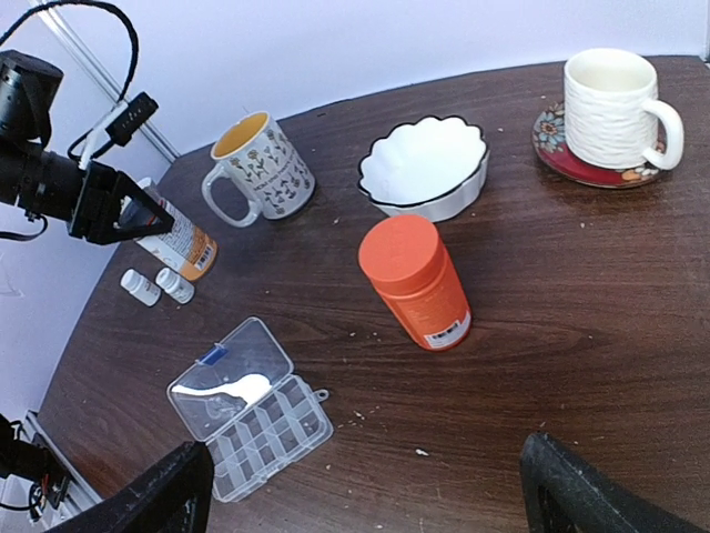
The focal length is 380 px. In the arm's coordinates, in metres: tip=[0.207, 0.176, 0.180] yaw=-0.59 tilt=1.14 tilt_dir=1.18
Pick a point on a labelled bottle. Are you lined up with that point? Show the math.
Labelled bottle: pixel (405, 260)
Spot straight below the gripper: (473, 491)
Gap right in the image ≈ -0.003 m
Gap up in the image ≈ 0.125 m
Image right, in the arm's axes = (cos(yaw), sin(yaw)) = (cos(-0.59), sin(-0.59)) = (0.831, -0.556)
Image up, in the arm's axes = (-sin(yaw), cos(yaw)) = (0.556, 0.831)
Move = gap right × image right + gap up × image up = -0.003 × (0.831, -0.556) + 0.125 × (0.556, 0.831) = (0.067, 0.106) m
Target = tip + move = (0.207, 0.176) + (0.067, 0.106) = (0.274, 0.282) m
Distance to move = √(0.067² + 0.106²) = 0.125 m
Lined up (within 0.02 m)? 0.125 ≥ 0.02, so no
